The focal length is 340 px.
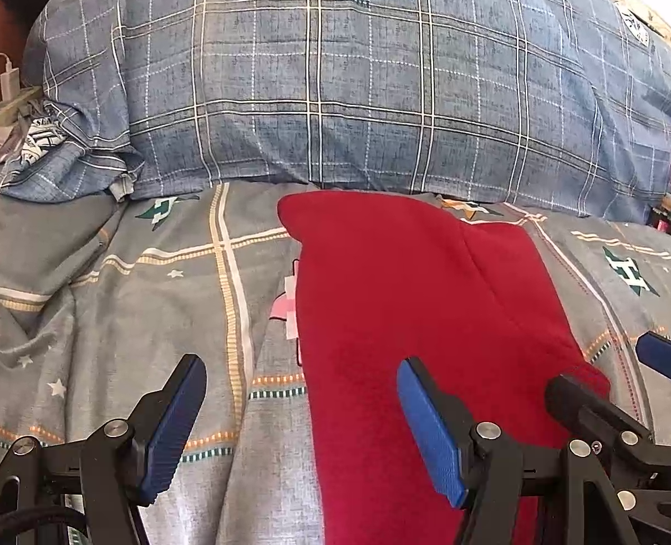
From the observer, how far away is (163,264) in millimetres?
298

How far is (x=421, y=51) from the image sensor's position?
0.390m

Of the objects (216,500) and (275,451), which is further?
(275,451)

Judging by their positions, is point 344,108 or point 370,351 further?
point 344,108

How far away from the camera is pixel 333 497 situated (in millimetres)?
130

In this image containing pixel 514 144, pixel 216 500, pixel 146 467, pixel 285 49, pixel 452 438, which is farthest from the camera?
pixel 514 144

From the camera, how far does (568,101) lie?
407 millimetres

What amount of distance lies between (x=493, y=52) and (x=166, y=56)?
46.5cm

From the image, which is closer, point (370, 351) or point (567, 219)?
point (370, 351)

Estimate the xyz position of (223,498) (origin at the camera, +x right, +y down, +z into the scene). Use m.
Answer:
(-0.058, 0.124, 0.150)

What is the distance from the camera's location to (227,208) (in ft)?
1.259

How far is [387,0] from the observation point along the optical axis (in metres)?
0.358

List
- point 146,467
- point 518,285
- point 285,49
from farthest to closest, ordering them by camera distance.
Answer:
point 285,49 > point 518,285 > point 146,467

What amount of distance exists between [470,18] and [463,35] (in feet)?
0.116

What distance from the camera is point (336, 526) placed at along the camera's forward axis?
0.124 meters

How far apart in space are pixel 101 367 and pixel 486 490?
0.249 meters

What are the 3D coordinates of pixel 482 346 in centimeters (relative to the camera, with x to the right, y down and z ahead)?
(8.1, 4.0, 17.2)

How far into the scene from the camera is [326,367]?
6.52 inches

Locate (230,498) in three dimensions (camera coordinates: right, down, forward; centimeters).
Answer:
(-5.4, 12.3, 15.0)

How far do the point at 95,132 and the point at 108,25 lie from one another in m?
0.169

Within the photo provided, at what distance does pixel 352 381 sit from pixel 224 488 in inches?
3.75

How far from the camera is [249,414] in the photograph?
0.189 m

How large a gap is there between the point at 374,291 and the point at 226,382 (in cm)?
11.0
